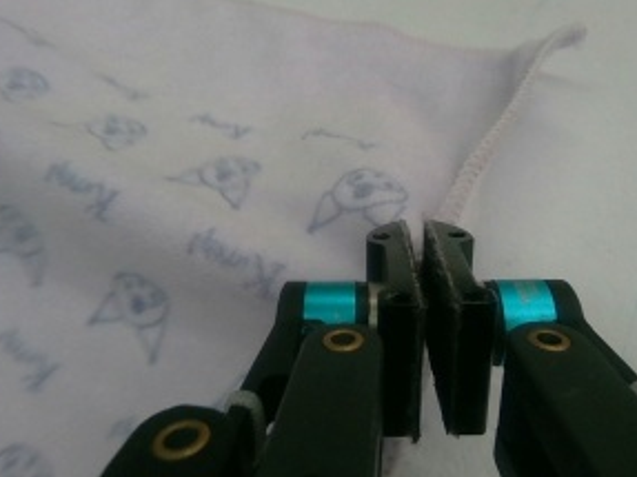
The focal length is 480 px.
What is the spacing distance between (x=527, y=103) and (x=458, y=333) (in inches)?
5.42

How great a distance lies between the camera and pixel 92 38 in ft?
0.789

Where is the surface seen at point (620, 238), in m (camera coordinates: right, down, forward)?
(0.096, 0.000, 0.145)

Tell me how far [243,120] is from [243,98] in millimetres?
13

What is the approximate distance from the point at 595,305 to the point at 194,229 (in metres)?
0.123

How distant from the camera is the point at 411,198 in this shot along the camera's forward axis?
155 millimetres

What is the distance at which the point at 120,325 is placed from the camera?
0.524ft

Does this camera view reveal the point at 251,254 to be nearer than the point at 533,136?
Yes

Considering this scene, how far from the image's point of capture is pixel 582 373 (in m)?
0.059

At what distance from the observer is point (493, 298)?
0.075 metres

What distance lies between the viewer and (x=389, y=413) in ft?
0.266

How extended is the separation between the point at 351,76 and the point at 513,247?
95 millimetres

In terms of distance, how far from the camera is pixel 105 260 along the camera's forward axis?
16.4 centimetres

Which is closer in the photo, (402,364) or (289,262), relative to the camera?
(402,364)

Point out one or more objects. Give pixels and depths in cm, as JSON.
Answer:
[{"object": "cloth", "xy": [118, 147], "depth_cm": 18.9}]

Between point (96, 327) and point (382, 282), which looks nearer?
point (382, 282)

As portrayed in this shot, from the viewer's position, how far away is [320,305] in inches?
3.21

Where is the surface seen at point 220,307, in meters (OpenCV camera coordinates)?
(-0.028, 0.020, 0.142)
